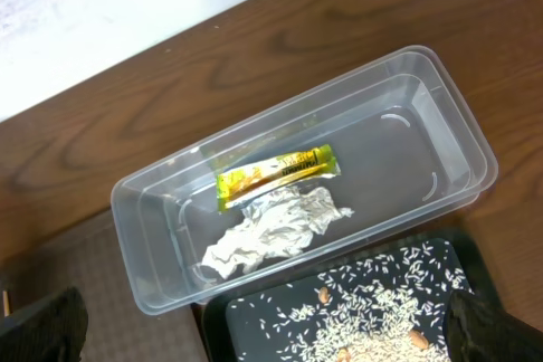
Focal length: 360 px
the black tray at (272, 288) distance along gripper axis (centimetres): 24
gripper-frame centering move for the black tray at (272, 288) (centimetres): 1 to the right, 19 down
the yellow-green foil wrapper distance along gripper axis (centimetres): 29
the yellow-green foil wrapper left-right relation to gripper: left
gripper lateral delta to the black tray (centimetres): 1 to the right
